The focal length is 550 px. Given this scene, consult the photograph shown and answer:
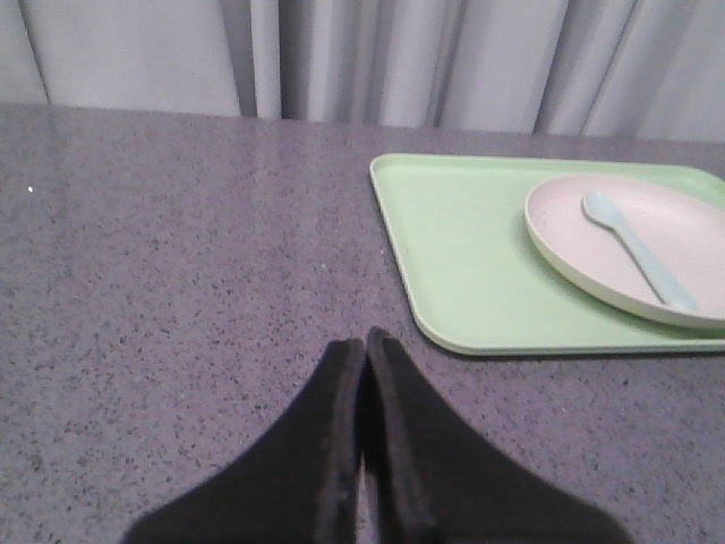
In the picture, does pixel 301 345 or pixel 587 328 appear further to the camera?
pixel 587 328

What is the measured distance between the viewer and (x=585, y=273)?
386mm

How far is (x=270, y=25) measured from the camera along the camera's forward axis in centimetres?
56.8

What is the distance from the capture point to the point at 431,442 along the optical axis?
0.08 m

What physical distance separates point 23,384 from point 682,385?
1.254 ft

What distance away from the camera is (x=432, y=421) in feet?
0.27

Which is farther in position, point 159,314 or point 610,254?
point 610,254

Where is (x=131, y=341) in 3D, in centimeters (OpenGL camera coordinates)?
(-13.6, -5.6, -32.9)

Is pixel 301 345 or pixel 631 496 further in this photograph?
pixel 301 345

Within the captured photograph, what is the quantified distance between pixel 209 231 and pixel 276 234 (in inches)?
2.04

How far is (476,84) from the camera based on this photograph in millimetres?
659

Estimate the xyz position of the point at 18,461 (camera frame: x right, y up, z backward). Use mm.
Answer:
(-160, -100, -259)

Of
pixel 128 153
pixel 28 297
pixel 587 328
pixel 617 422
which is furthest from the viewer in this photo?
pixel 128 153

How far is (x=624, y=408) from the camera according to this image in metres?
0.33

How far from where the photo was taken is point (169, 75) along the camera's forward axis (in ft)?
1.92

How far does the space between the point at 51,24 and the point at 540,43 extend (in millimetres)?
508

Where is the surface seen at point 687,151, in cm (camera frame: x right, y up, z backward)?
(39.5, 11.7, -68.4)

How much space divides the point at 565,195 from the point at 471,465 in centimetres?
48.4

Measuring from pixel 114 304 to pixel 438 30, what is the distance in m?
0.44

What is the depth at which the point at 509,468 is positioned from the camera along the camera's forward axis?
7.0 centimetres

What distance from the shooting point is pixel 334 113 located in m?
0.65

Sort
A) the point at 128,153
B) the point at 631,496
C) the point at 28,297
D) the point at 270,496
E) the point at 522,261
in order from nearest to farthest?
the point at 270,496 → the point at 631,496 → the point at 28,297 → the point at 522,261 → the point at 128,153

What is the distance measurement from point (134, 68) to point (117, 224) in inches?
9.16
